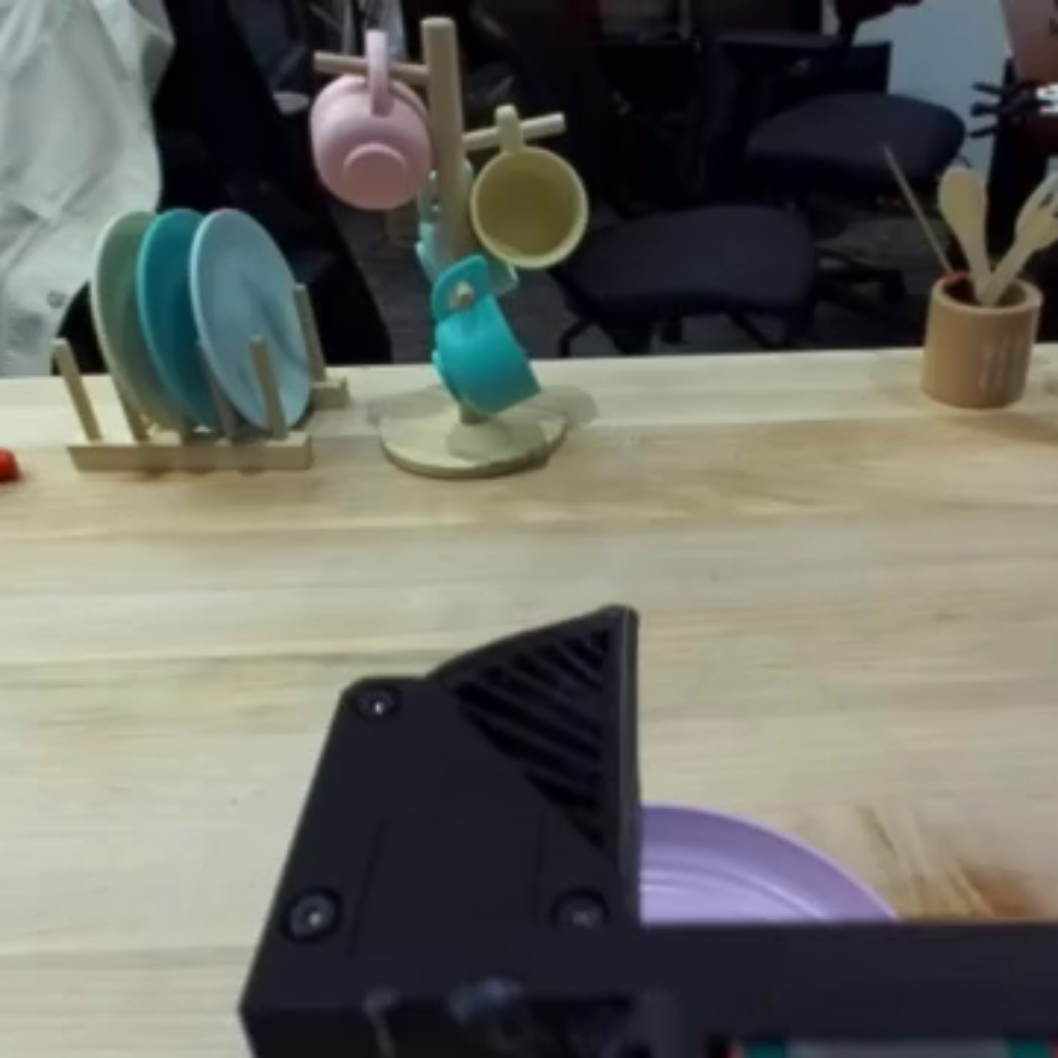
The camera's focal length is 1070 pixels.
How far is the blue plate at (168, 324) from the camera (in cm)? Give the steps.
Real size ≈ 9.5 cm
Edges: (165, 214), (184, 407)
Apparent size = √((184 - 165)² + (407 - 214)²) = 194 px
Depth = focal length × real size / apparent size = 1070 × 9.5 / 194 = 52.4 cm
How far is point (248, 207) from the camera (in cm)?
125.1
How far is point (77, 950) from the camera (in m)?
0.340
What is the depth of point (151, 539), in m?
0.524
